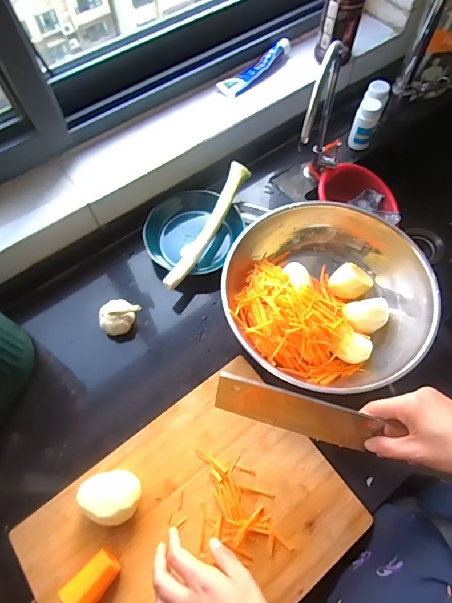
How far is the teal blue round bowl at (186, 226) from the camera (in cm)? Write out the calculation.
Endpoints: (142, 229), (243, 228)
Real size: about 17.6 cm
Size in pixels = sqrt((243 - 142)^2 + (229 - 228)^2) = 101 px
Focal length: about 390 px
Depth = focal length * real size / size in pixels = 390 * 17.6 / 101 = 68.0 cm
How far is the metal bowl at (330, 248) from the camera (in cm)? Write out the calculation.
Endpoints: (220, 300), (441, 300)
Real size: about 34.1 cm
Size in pixels = 441 - 220 = 221 px
Depth = focal length * real size / size in pixels = 390 * 34.1 / 221 = 60.2 cm
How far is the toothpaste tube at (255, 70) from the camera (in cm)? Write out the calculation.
Endpoints: (222, 94), (290, 45)
Real size: about 15.8 cm
Size in pixels = sqrt((290 - 222)^2 + (94 - 45)^2) = 84 px
Depth = focal length * real size / size in pixels = 390 * 15.8 / 84 = 73.4 cm
